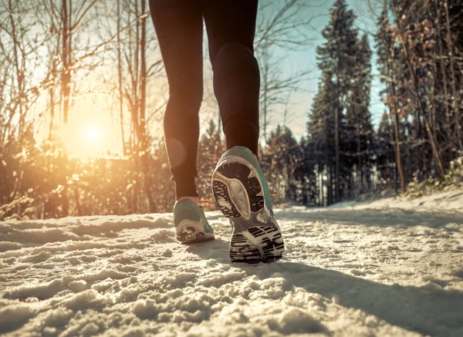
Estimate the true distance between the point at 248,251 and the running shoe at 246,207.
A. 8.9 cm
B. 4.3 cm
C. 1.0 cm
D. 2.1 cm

A

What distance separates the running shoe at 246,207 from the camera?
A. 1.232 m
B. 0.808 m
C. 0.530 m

B

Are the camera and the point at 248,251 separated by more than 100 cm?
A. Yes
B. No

B

